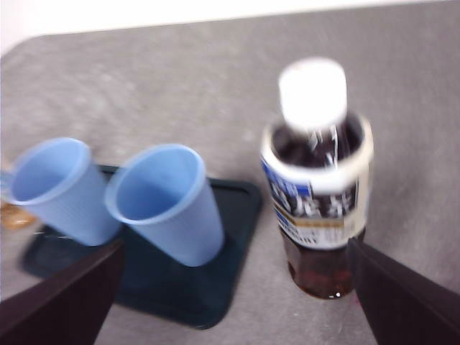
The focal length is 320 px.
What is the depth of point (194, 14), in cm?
68.4
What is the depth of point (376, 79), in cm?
44.7
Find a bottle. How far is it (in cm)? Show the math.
Pixel: (318, 152)
Endpoints: (267, 178), (370, 178)
Size in pixels = 370 − 267 = 103 px
Real size ≈ 5.3 cm
Depth = focal length × real size / size in pixels = 320 × 5.3 / 103 = 16.5 cm
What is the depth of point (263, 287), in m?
0.30
